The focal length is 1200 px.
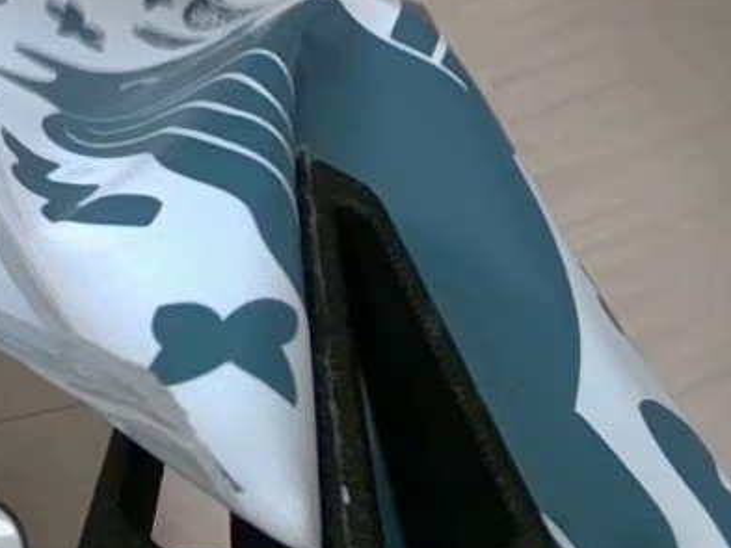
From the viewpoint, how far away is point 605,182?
368 millimetres

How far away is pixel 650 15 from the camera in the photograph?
39.6 centimetres

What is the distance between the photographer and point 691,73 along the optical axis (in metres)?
0.388

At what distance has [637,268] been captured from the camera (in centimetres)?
35.7

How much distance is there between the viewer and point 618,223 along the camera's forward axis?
362 mm

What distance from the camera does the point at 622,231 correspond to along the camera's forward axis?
362mm

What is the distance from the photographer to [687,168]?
37.3 cm

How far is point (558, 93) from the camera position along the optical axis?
379 millimetres

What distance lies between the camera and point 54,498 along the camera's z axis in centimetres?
106.1
